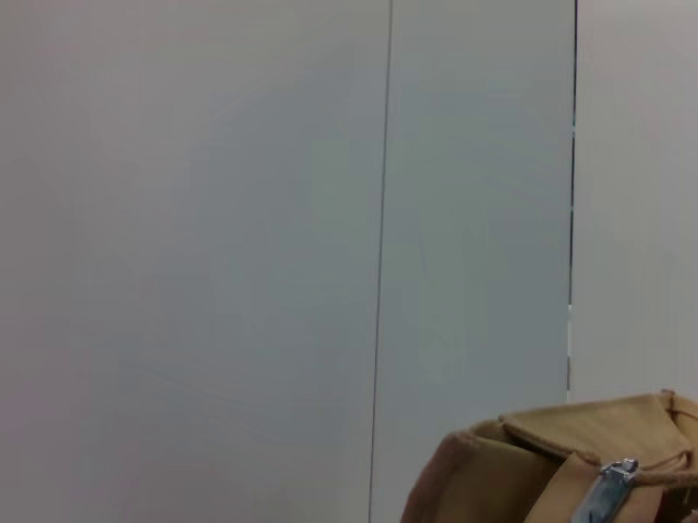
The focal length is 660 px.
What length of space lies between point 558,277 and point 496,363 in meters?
0.160

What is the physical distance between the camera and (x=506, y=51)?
2.461ft

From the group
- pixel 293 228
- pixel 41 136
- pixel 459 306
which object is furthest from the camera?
pixel 459 306

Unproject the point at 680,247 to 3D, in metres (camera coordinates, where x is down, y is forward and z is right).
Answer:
(-0.020, 0.817, 0.412)

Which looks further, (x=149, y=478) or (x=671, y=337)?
(x=671, y=337)

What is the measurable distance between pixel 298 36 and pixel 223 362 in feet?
0.838

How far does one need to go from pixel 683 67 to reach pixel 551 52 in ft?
0.545

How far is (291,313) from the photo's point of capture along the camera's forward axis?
539mm

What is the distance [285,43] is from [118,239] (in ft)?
0.637

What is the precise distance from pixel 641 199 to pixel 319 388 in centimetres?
51.7

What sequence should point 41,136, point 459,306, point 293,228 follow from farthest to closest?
point 459,306
point 293,228
point 41,136

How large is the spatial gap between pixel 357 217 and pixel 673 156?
475 millimetres

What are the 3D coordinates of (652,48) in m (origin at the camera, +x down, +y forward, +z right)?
(-0.273, 0.845, 0.391)

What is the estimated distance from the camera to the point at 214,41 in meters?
0.467

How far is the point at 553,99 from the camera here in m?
0.817

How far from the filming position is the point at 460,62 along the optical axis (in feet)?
2.271

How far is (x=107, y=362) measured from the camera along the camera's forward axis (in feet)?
1.457

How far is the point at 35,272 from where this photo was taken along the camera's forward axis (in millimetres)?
414

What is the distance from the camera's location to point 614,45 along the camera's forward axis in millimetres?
868

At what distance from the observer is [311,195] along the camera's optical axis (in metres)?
0.534

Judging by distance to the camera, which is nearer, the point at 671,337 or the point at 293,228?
the point at 293,228

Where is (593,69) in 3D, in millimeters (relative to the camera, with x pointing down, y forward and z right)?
(-256, 878, 330)

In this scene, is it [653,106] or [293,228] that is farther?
[653,106]
